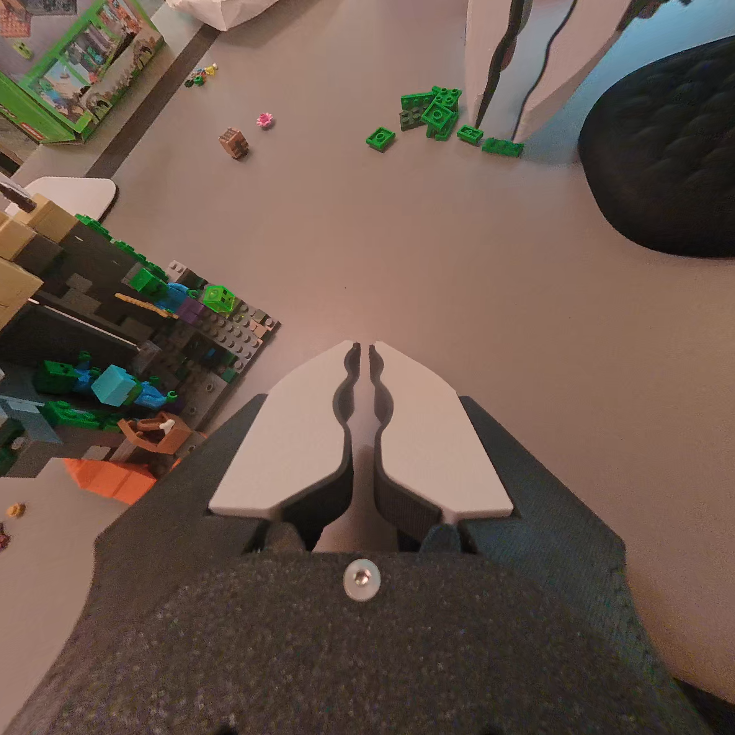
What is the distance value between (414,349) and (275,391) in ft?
0.301

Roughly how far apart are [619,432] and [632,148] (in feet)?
0.466

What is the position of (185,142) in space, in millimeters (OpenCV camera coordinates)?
(-180, -222, 305)

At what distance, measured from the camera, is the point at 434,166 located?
0.209 meters

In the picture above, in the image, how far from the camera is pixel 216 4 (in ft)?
1.048

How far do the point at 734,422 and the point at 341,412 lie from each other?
15.4 centimetres

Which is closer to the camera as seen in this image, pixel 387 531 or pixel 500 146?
pixel 387 531

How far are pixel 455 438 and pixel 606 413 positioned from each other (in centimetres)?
9.7

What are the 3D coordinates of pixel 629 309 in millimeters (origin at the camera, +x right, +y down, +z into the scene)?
(124, -27, 146)

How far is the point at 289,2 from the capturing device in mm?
354

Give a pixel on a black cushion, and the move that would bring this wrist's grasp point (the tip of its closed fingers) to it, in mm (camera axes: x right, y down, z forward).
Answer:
(668, 159), offset (145, -90, 3)

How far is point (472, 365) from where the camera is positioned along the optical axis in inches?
6.15

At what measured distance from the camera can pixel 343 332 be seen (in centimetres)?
18.2

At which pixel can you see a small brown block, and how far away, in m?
(234,143), 0.259 m

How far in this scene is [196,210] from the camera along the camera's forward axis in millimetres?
261

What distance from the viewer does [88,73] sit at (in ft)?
1.150

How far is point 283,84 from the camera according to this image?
0.971 ft

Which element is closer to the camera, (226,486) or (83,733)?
(83,733)

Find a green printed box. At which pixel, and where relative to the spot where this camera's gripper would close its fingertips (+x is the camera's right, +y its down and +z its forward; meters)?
[75, 67], offset (-0.321, -0.322, 0.198)

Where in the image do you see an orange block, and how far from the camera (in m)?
(115,479), 0.161 m

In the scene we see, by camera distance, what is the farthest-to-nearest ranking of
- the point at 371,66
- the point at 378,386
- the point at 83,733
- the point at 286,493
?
the point at 371,66, the point at 378,386, the point at 286,493, the point at 83,733
